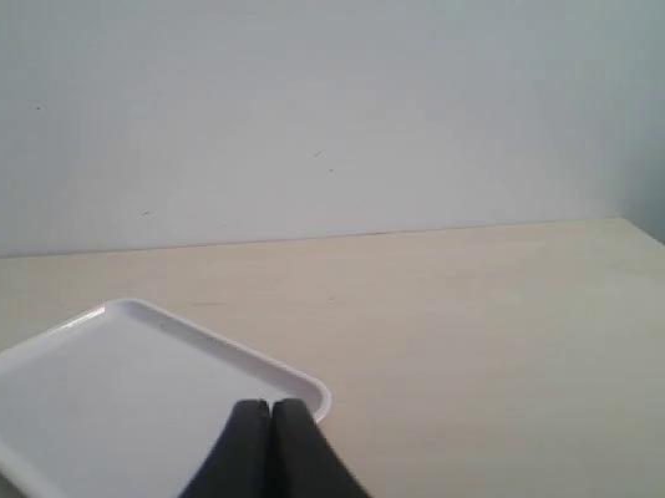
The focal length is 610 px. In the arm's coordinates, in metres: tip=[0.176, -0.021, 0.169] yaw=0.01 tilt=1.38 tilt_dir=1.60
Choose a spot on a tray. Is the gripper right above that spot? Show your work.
Tray: at (99, 413)
Spot straight below the gripper: below the picture
Gap right in the picture ≈ -0.134 m
Gap up in the picture ≈ 0.247 m
Picture right, in the arm's axes = (cos(yaw), sin(yaw)) = (cos(0.01), sin(0.01)) = (1.000, 0.010)
Picture up, in the arm's axes = (-sin(yaw), cos(yaw)) = (-0.010, 1.000)
Move = gap right × picture right + gap up × picture up = -0.134 × (1.000, 0.010) + 0.247 × (-0.010, 1.000) = (-0.136, 0.246) m
Goal = tip + move = (0.176, -0.021) + (-0.136, 0.246) = (0.040, 0.225) m
Distance to move = √((-0.136)² + 0.246²) = 0.281 m
Lined up (within 0.02 m)? 0.281 ≥ 0.02, so no
